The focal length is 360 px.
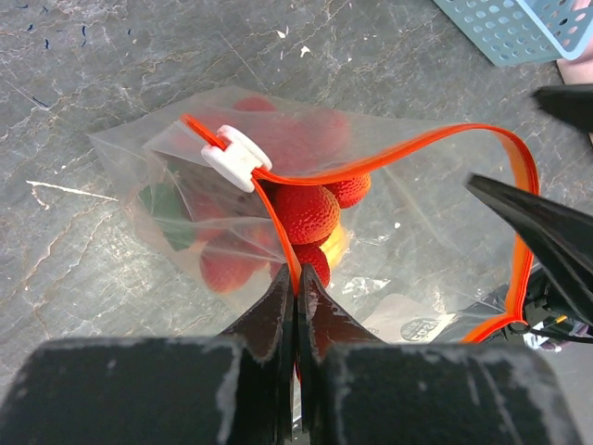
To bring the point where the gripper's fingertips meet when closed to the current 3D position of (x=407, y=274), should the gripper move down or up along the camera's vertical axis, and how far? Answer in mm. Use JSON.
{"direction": "down", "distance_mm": 42}

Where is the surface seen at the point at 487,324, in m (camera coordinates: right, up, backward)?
(0.242, -0.134, -0.468)

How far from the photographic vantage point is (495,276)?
46.5 cm

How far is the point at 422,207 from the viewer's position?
0.408 metres

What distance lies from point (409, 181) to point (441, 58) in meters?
0.132

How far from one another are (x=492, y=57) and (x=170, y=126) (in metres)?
0.339

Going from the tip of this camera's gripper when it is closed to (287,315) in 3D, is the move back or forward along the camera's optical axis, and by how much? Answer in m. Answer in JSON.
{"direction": "back", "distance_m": 0.057}

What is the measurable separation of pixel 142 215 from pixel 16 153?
10.0 cm

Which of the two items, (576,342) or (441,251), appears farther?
(576,342)

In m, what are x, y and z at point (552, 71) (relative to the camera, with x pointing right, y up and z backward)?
(0.304, 0.182, -0.434)

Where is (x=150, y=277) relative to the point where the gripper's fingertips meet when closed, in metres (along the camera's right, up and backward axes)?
(-0.133, -0.031, -0.172)

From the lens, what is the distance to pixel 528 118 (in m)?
0.435

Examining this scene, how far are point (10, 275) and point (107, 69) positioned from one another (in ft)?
0.594

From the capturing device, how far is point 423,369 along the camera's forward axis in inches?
1.24

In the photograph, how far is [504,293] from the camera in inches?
18.73

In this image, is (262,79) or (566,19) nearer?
(262,79)

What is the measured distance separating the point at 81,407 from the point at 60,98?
0.315m

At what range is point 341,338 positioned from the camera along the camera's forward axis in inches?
2.96

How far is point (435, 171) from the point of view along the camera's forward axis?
405 millimetres

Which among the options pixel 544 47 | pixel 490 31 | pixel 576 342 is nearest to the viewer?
pixel 544 47

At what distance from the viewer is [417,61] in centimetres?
37.1

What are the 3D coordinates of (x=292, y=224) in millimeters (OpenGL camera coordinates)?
(-6, -2, -205)

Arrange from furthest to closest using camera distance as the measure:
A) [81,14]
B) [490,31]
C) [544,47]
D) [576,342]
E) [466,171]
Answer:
[576,342] → [466,171] → [490,31] → [544,47] → [81,14]

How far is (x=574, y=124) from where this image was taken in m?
0.150

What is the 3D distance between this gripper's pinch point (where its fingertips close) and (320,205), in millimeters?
65

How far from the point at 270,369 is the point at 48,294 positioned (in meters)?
0.329
